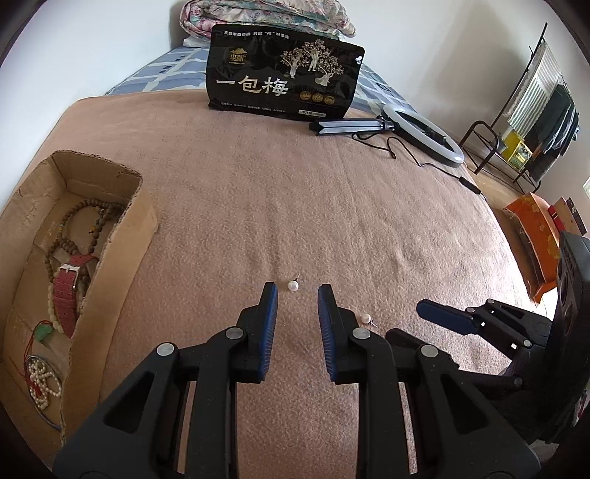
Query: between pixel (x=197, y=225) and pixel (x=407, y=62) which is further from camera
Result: Pixel (x=407, y=62).
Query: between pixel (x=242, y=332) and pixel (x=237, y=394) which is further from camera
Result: Pixel (x=237, y=394).
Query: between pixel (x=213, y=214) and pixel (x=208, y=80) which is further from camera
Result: Pixel (x=208, y=80).
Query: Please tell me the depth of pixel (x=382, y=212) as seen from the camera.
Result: About 264 millimetres.
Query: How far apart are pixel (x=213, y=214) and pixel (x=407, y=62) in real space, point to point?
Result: About 1645 millimetres.
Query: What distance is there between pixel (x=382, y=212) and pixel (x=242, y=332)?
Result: About 234 millimetres.
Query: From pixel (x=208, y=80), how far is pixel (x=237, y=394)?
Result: About 385 millimetres.
